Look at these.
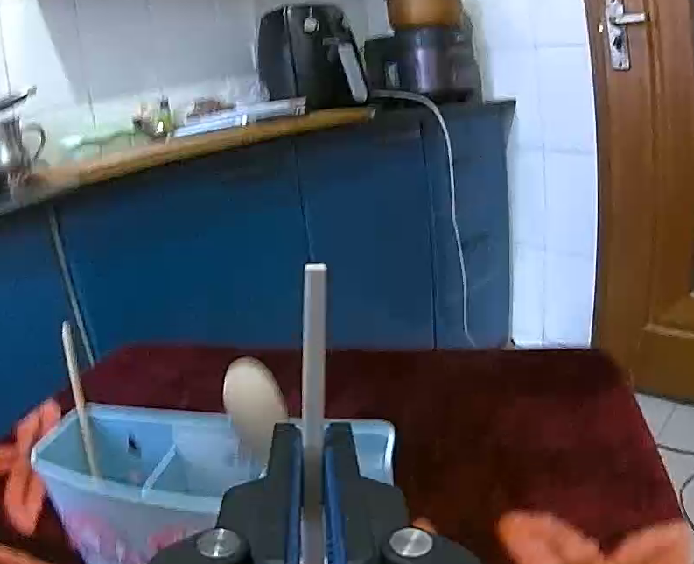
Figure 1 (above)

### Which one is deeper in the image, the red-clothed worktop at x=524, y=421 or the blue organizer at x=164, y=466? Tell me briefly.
It would be the red-clothed worktop.

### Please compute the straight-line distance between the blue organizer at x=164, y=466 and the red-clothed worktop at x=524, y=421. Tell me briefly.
About 27.7 centimeters apart.

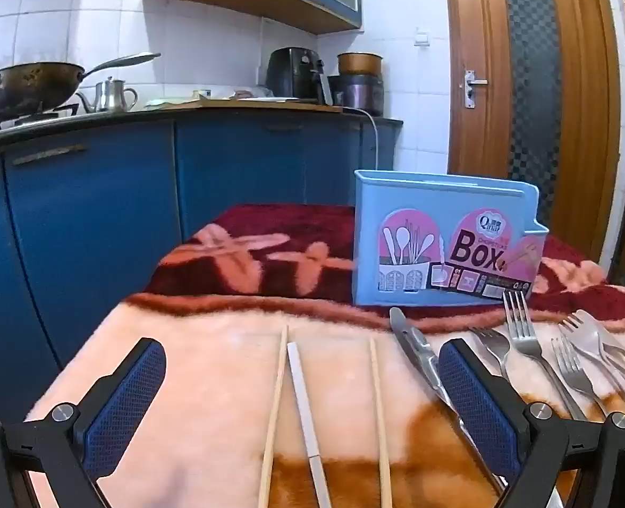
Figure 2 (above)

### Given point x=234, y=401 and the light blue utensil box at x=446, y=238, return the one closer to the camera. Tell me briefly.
I'd say point x=234, y=401.

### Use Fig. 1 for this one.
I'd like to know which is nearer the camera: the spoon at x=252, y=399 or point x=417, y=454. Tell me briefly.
It's the spoon at x=252, y=399.

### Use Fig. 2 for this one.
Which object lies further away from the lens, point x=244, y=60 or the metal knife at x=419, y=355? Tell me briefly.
I'd go with point x=244, y=60.

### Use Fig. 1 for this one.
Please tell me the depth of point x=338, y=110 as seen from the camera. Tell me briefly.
The depth is 107.8 centimeters.

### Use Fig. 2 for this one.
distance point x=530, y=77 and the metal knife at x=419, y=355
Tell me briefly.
About 150.7 centimeters apart.

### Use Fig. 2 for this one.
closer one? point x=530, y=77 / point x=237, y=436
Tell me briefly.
That would be point x=237, y=436.

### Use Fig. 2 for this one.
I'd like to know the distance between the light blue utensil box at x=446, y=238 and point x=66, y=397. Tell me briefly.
Looks like 30.1 centimeters.

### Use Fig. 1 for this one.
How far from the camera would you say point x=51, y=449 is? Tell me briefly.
I'd estimate 26.3 centimeters.

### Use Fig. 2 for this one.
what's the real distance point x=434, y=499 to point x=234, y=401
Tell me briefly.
About 12.0 centimeters.

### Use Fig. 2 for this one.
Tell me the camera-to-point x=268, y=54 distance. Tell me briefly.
Around 140.2 centimeters.

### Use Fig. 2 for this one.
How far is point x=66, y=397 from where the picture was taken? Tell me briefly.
Roughly 15.0 centimeters from the viewpoint.

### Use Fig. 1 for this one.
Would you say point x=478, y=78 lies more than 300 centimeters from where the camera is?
no

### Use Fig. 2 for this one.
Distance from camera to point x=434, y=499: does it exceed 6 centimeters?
yes

